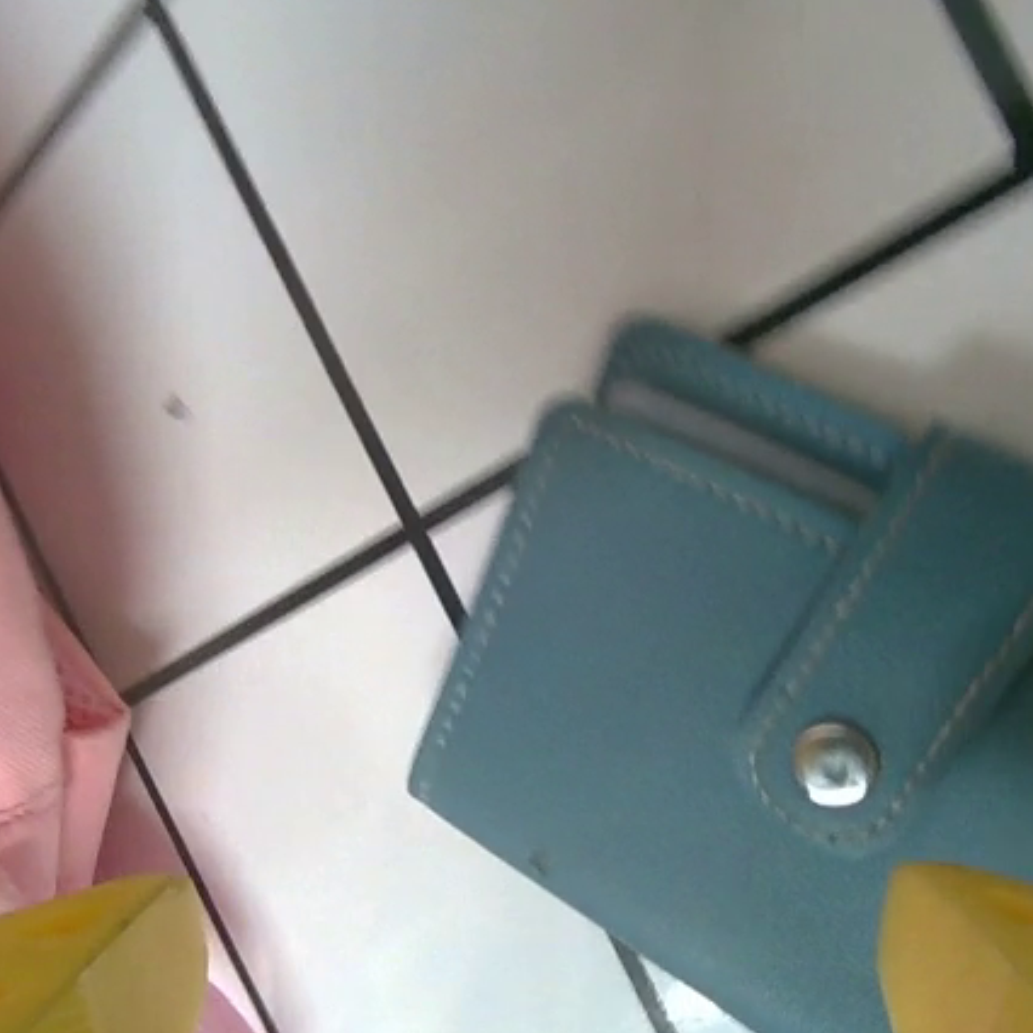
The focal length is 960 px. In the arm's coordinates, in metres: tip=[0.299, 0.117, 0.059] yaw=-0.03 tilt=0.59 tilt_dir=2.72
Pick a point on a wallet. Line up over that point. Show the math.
Wallet: at (811, 750)
Where the gripper would land: (689, 766)
Offset right in the picture ≈ 0.016 m
Offset up in the picture ≈ 0.006 m
Picture right, in the arm's axes = (cos(yaw), sin(yaw)) = (cos(-0.03), sin(-0.03)) = (1.000, -0.030)
Picture up, in the arm's axes = (-sin(yaw), cos(yaw)) = (0.030, 1.000)
Move = offset right * picture right + offset up * picture up = 0.016 * (1.000, -0.030) + 0.006 * (0.030, 1.000) = (0.016, 0.006) m
Target = tip + move = (0.299, 0.117) + (0.016, 0.006) = (0.315, 0.123) m
Distance to move = sqrt(0.016^2 + 0.006^2) = 0.017 m
Lined up before moving (within 0.02 m)? 0.017 < 0.02, so yes
